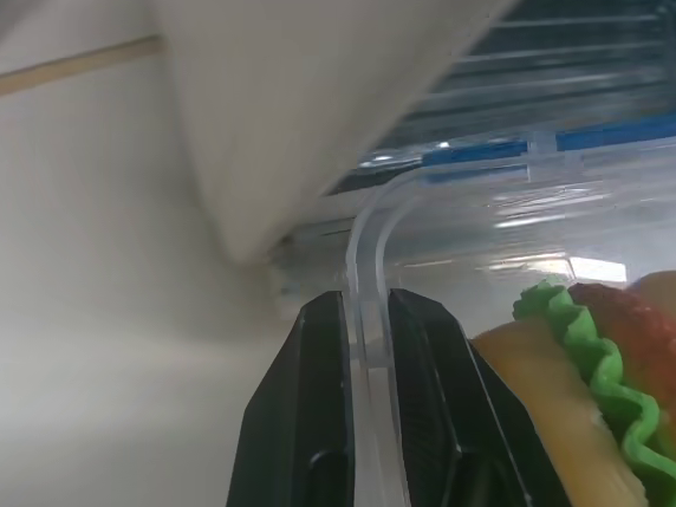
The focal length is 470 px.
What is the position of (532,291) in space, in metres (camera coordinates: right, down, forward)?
(0.048, 0.009, 0.114)

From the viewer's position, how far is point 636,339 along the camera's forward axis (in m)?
0.091

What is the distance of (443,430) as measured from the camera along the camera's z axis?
6.1 centimetres

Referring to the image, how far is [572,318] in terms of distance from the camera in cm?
9.4

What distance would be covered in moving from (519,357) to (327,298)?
0.041 meters

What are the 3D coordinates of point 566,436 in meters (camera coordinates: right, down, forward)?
(0.039, 0.031, 0.078)

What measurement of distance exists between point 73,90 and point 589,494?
8.00 inches

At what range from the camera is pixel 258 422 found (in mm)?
64

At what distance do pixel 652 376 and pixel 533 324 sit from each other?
2.4 cm

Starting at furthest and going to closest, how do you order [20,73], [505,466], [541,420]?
[20,73], [541,420], [505,466]

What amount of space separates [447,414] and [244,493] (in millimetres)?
28

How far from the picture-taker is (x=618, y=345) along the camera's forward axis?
3.61 inches

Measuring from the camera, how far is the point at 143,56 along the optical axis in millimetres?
186

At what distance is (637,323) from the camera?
0.308ft

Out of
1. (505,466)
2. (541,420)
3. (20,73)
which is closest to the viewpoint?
(505,466)

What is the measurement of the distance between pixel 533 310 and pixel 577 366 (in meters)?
0.021

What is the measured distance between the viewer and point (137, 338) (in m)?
0.166

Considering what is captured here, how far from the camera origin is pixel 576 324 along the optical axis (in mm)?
92

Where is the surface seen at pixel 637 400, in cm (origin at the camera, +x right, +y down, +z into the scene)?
(5.2, 2.5, 7.9)

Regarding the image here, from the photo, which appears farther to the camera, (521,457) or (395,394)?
(395,394)
